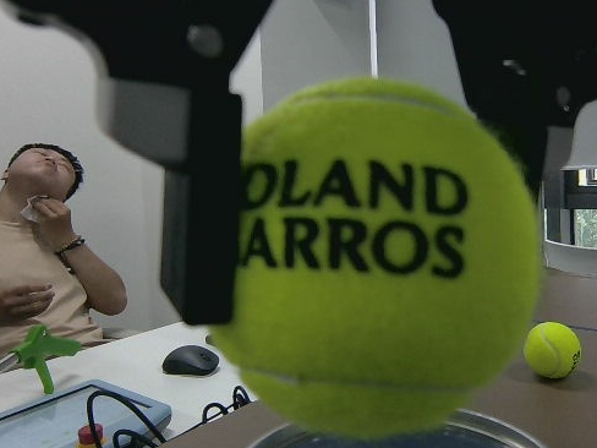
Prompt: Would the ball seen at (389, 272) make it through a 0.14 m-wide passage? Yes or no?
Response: Yes

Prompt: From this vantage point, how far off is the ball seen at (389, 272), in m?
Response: 0.10

